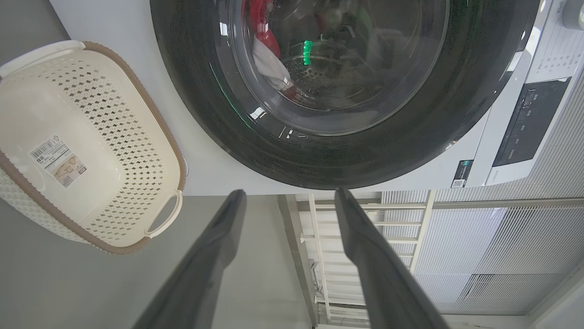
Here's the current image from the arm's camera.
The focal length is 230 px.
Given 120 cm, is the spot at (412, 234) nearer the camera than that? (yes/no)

No

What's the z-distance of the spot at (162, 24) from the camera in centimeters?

29.3 cm

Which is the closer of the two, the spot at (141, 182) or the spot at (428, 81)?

The spot at (428, 81)

